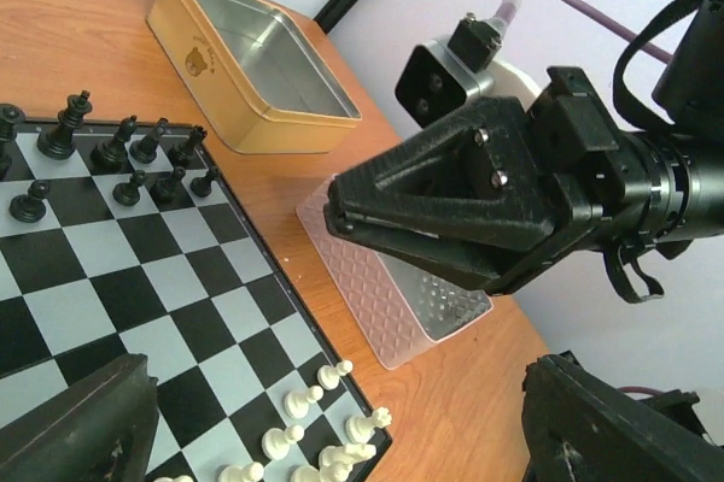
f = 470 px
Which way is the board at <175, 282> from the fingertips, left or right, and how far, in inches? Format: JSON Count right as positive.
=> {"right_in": -3.8}
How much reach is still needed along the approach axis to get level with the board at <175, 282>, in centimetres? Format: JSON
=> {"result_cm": 16.0}
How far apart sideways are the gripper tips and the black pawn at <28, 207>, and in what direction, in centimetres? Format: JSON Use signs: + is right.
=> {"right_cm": -15.3}
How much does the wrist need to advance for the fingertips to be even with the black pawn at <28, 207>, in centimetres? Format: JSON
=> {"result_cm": 13.6}
